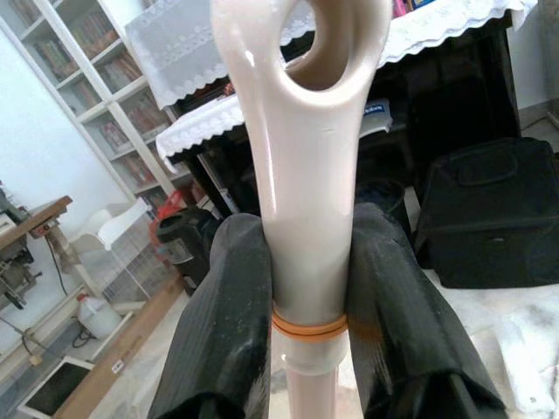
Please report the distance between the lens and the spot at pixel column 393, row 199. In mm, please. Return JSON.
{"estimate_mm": 1093}
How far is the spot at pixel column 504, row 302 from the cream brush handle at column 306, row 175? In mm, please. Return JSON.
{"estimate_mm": 1054}
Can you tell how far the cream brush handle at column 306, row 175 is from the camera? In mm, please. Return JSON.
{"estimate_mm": 69}
